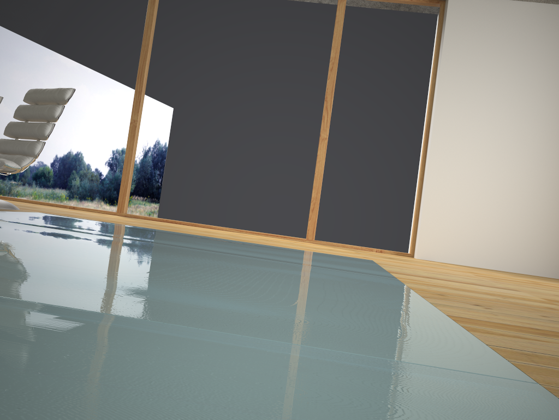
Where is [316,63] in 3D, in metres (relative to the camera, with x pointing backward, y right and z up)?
(-4.69, 0.36, 1.28)

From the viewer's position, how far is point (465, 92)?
441 cm

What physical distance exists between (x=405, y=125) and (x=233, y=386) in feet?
14.1

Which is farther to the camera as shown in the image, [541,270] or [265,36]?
[265,36]

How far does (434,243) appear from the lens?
436cm

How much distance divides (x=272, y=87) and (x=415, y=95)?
1374 millimetres

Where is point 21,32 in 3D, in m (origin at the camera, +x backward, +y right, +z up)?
(-4.98, -2.65, 1.67)

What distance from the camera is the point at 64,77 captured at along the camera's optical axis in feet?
16.1

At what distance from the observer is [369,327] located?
40.7 inches

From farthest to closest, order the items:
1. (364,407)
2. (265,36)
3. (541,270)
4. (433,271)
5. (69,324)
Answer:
1. (265,36)
2. (541,270)
3. (433,271)
4. (69,324)
5. (364,407)

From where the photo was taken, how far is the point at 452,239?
4346mm

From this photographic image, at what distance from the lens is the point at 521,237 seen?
430cm

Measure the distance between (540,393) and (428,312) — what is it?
0.63 m

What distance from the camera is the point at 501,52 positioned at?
4399 millimetres

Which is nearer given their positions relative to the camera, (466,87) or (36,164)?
(466,87)

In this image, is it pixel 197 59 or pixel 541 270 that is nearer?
pixel 541 270

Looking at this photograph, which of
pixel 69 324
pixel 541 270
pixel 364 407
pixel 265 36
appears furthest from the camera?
pixel 265 36

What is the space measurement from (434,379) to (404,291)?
108 cm

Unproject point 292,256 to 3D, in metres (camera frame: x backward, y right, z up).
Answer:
(-2.67, 0.07, -0.34)

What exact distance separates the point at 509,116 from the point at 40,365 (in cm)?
456

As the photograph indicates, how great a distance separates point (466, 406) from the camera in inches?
24.5

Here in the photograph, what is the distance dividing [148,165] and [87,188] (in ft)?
2.16

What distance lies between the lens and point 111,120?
15.9 ft
